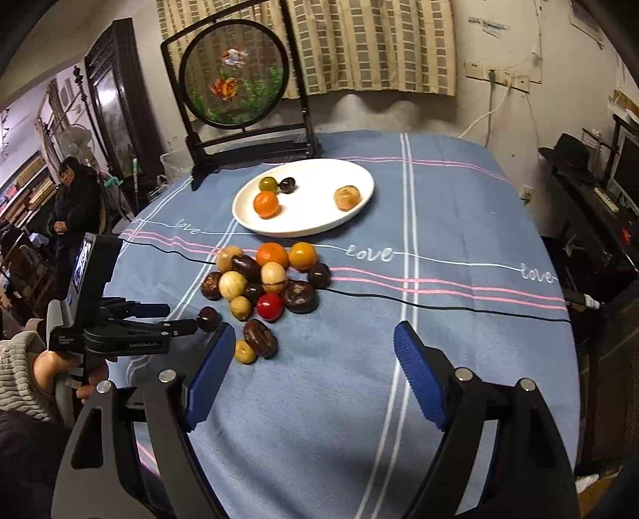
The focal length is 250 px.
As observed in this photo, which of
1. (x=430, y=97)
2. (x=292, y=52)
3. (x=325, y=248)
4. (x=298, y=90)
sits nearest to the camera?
(x=325, y=248)

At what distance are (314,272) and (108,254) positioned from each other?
9.00 inches

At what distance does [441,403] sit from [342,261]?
271 mm

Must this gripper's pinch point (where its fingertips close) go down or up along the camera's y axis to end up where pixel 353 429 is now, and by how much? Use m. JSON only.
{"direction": "down", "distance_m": 0.114}

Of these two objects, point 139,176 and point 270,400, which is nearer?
point 270,400

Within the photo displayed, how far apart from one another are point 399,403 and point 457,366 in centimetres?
6.6

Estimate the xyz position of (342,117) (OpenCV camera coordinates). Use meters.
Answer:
(0.125, -0.701, 1.053)

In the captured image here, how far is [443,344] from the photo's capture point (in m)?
0.21

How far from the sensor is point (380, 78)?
0.79 m

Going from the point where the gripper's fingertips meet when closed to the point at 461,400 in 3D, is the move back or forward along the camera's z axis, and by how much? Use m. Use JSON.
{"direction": "back", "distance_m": 0.072}

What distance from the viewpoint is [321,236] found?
371mm

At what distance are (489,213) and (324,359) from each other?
1.113 ft

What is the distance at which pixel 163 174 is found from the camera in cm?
139.0

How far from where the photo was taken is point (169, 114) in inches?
48.01

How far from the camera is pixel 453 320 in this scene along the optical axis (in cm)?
22.8

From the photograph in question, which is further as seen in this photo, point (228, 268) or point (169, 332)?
point (228, 268)

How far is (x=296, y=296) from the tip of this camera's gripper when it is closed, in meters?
0.15

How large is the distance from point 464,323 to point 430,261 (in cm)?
9.7

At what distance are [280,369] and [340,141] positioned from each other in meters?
0.60

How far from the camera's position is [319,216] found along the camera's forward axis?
0.41m

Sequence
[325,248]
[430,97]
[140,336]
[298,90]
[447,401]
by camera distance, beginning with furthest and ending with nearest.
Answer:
[430,97] → [298,90] → [325,248] → [140,336] → [447,401]

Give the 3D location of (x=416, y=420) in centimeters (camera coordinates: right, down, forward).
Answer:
(9.0, 14.4, 17.3)

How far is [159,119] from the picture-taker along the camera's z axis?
1252 mm

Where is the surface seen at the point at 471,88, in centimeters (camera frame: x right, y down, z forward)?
(68.5, -76.4, 71.7)

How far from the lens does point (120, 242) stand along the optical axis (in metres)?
0.16

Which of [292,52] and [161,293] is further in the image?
[292,52]

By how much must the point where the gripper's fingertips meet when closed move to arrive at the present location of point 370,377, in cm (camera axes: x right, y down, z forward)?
(5.1, 7.6, 8.4)
